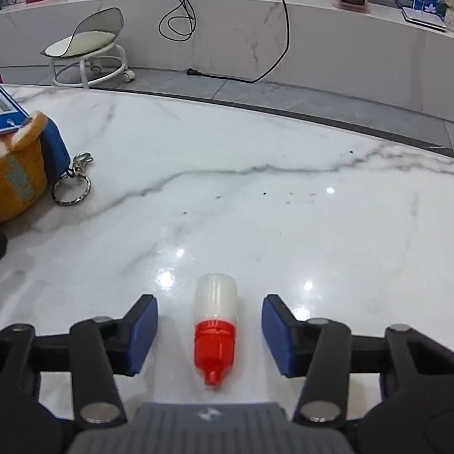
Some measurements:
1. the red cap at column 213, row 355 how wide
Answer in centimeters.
Approx. 1.6 centimeters.
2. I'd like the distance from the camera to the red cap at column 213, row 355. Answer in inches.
Approx. 5.6 inches.
